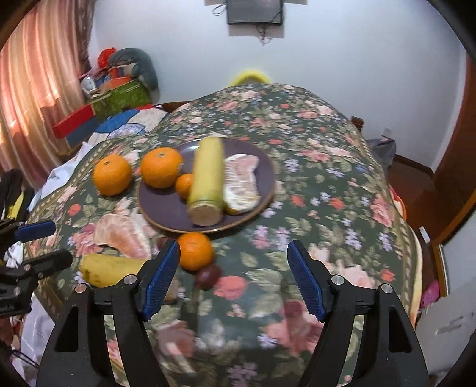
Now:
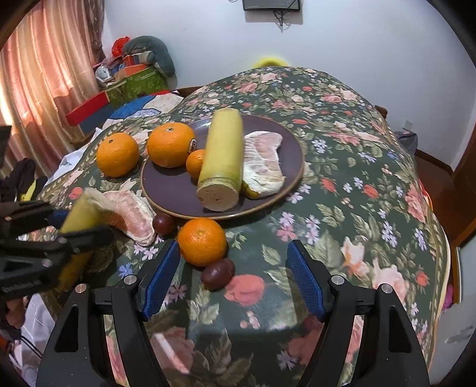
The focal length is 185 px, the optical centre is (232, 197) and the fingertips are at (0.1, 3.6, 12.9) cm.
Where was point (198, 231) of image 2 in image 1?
[190, 243]
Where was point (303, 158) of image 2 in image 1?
[276, 177]
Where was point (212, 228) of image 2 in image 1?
[201, 240]
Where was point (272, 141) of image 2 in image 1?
[250, 164]
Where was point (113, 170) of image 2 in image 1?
[109, 190]
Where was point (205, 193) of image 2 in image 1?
[194, 212]
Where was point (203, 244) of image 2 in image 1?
[194, 253]
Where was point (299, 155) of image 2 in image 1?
[272, 175]
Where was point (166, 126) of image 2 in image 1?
[158, 152]
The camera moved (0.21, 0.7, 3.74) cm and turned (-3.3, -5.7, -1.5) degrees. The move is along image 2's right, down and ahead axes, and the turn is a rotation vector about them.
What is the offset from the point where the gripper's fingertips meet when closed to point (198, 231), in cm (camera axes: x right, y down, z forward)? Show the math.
Same point in image 1: (190, 243)
Lens distortion: too large to triangulate
Depth ≈ 12.5 cm
Right of the camera = (x − centre x) × depth / focal length = (198 − 232) × 12.5 / 185 = -2.3 cm
Down from the camera = (y − centre y) × depth / focal length = (231 − 197) × 12.5 / 185 = 2.3 cm
From the fingertips = (right, down, depth) − fingertips = (-2.3, 2.3, 12.5) − (0.1, 3.6, 12.9) = (-2.4, -1.3, -0.4) cm
Would closing now pinch that exact spot? maybe
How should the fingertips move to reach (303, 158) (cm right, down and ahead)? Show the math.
Same point in image 1: (276, 177)
Lens distortion: too large to triangulate
Depth ≈ 18.3 cm
Right of the camera ≈ 7.5 cm
Down from the camera ≈ -4.1 cm
From the fingertips = (right, down, depth) − fingertips = (7.5, -4.1, 18.3) − (0.1, 3.6, 12.9) = (7.4, -7.7, 5.4) cm
Would closing now pinch that exact spot? no
